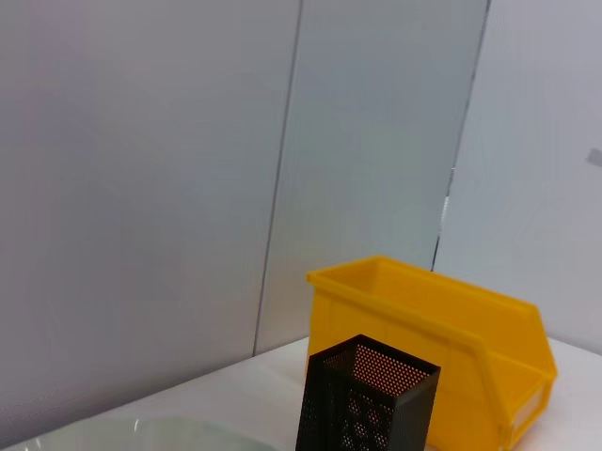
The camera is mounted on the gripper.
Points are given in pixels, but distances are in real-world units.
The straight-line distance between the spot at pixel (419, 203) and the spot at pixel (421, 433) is 46 cm.
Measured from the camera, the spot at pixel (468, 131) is 86 cm away.
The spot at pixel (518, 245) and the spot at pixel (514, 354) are 31 cm apart.
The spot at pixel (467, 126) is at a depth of 86 cm.
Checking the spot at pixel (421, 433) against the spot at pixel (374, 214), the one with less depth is the spot at pixel (421, 433).
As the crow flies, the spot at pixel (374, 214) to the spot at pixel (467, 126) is 23 cm.
